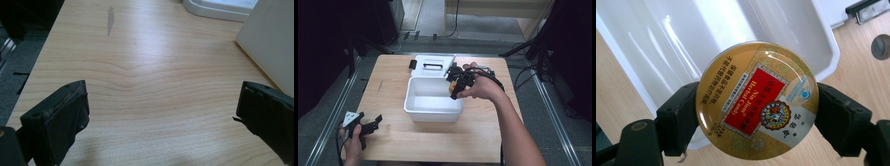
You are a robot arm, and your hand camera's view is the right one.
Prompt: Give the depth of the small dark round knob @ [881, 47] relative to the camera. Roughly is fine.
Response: Roughly 28 cm

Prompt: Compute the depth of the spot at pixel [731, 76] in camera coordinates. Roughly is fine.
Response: Roughly 8 cm

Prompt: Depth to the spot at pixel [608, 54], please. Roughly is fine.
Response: Roughly 23 cm

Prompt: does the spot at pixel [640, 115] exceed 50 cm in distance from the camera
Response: No

